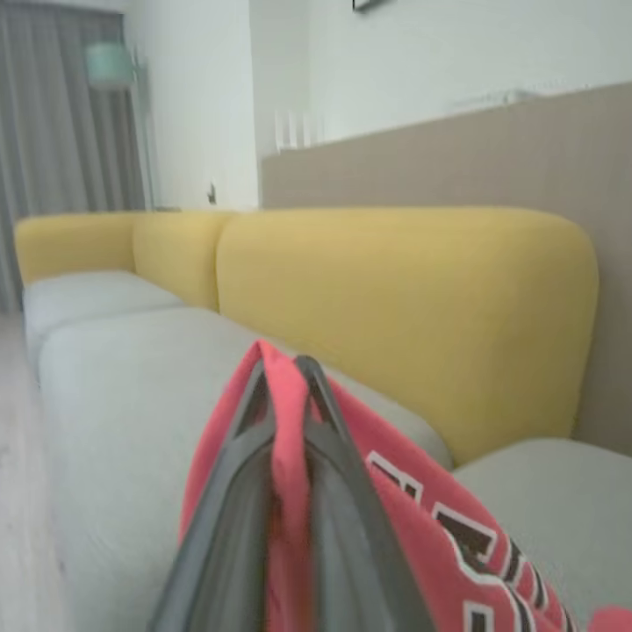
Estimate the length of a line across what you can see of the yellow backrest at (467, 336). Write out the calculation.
Actual size ~ 75.8 cm
Endpoints: (269, 336), (590, 336)
Apparent size = 590 - 269 = 321 px
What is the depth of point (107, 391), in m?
0.82
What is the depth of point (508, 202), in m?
0.93
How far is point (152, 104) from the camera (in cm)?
278.4
